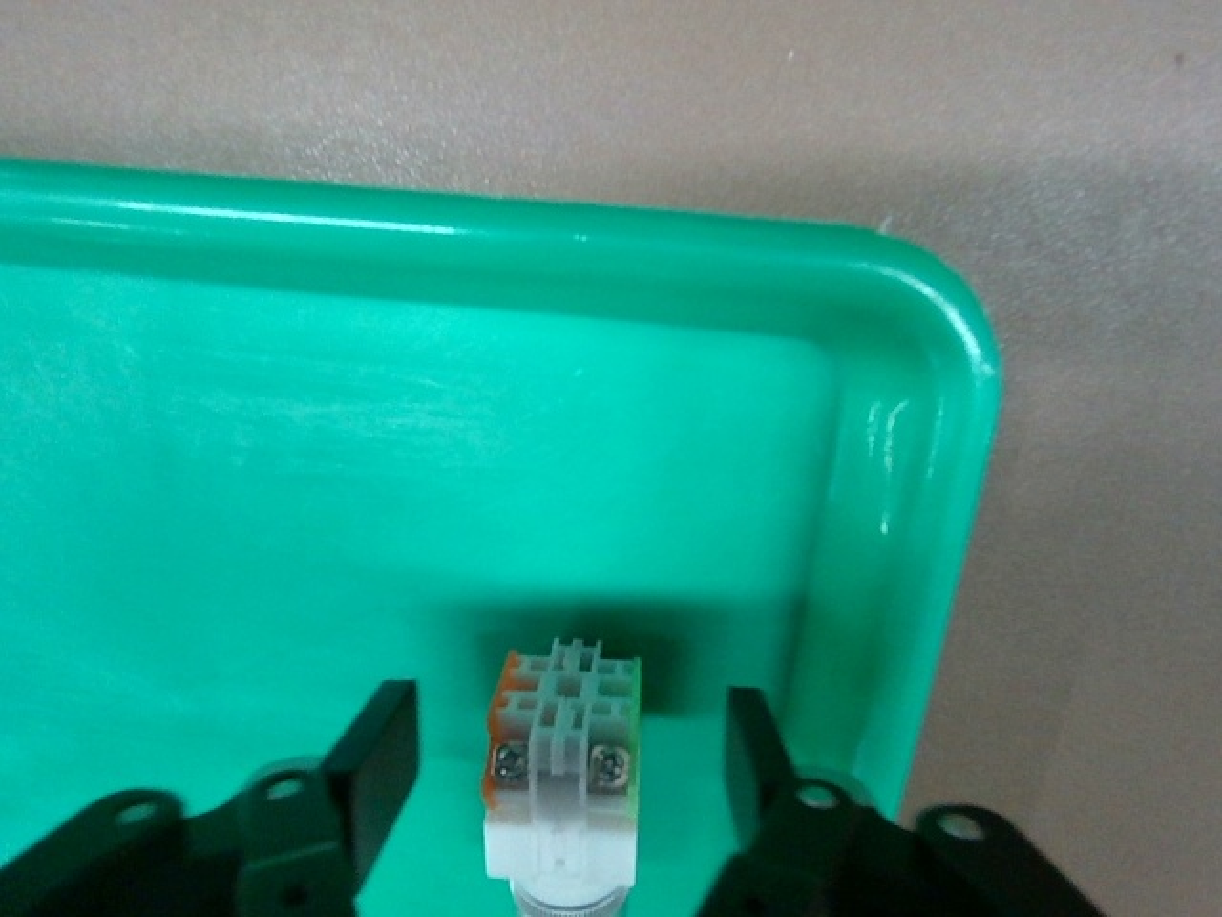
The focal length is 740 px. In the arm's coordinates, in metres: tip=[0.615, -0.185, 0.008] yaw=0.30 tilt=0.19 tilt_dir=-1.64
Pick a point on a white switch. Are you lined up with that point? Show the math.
White switch: at (564, 755)
Going straight down, the gripper lands at: (570, 746)
Offset right in the picture ≈ 0.003 m
Offset up in the picture ≈ 0.016 m
Picture right, in the arm's axes = (cos(yaw), sin(yaw)) = (cos(0.30), sin(0.30)) = (0.955, 0.296)
Picture up, in the arm's axes = (-sin(yaw), cos(yaw)) = (-0.296, 0.955)
Move = offset right · picture right + offset up · picture up = 0.003 · (0.955, 0.296) + 0.016 · (-0.296, 0.955) = (-0.002, 0.016) m
New position = tip + move = (0.615, -0.185) + (-0.002, 0.016) = (0.613, -0.169) m
Length of the move = √((-0.002)² + 0.016²) = 0.016 m
Lined up (within 0.02 m)? 0.016 < 0.02, so yes
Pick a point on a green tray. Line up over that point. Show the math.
Green tray: at (575, 251)
Going straight down, the gripper lands at: (570, 746)
Offset right in the picture ≈ 0.006 m
Offset up in the picture ≈ 0.105 m
Picture right, in the arm's axes = (cos(yaw), sin(yaw)) = (cos(0.30), sin(0.30)) = (0.955, 0.296)
Picture up, in the arm's axes = (-sin(yaw), cos(yaw)) = (-0.296, 0.955)
Move = offset right · picture right + offset up · picture up = 0.006 · (0.955, 0.296) + 0.105 · (-0.296, 0.955) = (-0.025, 0.102) m
New position = tip + move = (0.615, -0.185) + (-0.025, 0.102) = (0.590, -0.083) m
Length of the move = √((-0.025)² + 0.102²) = 0.105 m
Lined up before moving (within 0.02 m)? 0.105 ≥ 0.02, so no
